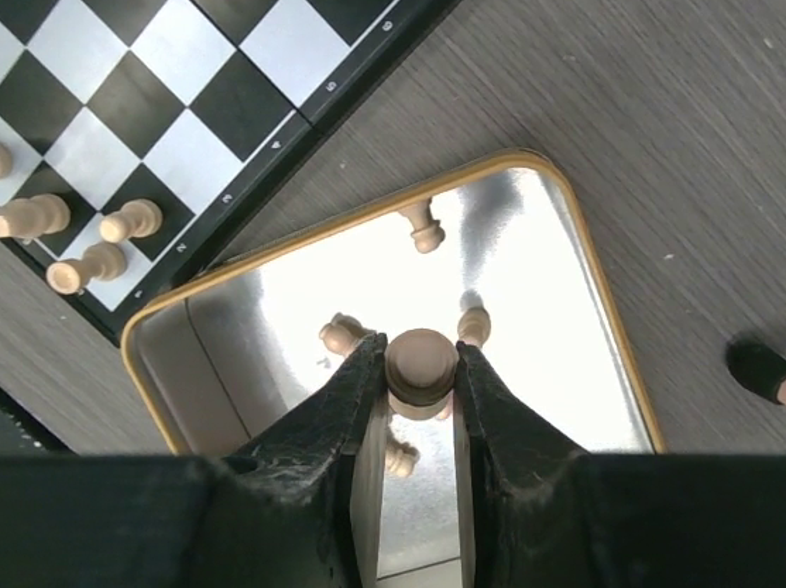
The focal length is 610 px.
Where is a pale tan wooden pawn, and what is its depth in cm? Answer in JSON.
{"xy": [98, 265], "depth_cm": 25.6}
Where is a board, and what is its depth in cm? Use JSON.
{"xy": [161, 65], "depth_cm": 24.4}
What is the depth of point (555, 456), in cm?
8.0
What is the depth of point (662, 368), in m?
0.28
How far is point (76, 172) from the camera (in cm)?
26.1
